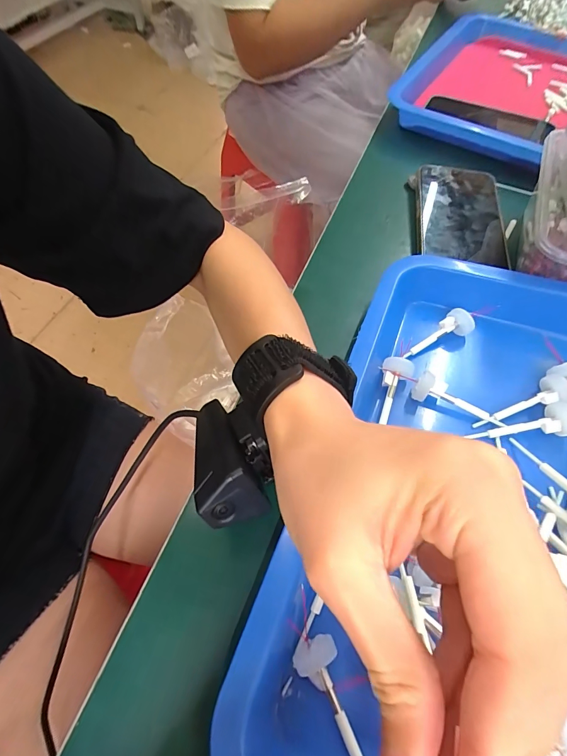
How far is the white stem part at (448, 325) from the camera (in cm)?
26.6
